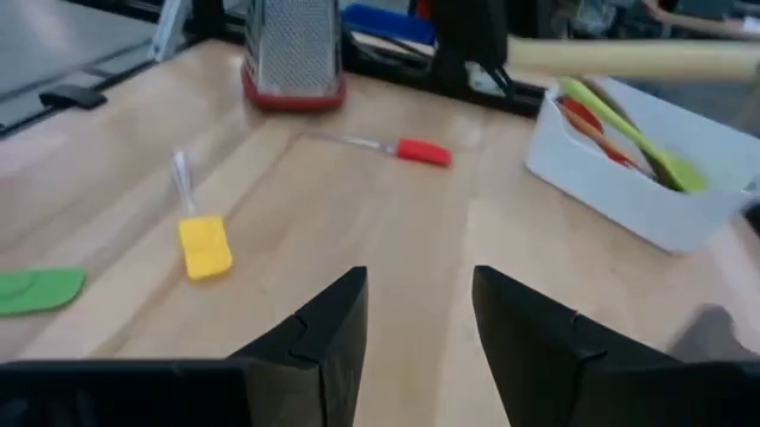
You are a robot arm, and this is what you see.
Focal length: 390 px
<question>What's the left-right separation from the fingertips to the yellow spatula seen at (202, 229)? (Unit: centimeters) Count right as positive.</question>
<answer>-14.7</answer>
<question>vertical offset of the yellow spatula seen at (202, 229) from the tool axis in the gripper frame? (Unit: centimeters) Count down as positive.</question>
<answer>5.6</answer>
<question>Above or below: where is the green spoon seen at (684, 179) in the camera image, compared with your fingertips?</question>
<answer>above</answer>
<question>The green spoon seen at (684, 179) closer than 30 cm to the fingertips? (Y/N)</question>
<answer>N</answer>
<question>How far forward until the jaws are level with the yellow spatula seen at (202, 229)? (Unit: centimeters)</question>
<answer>17.4</answer>
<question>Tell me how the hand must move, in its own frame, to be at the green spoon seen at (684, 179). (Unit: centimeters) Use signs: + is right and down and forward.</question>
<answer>[29.8, 4.6, 28.4]</answer>
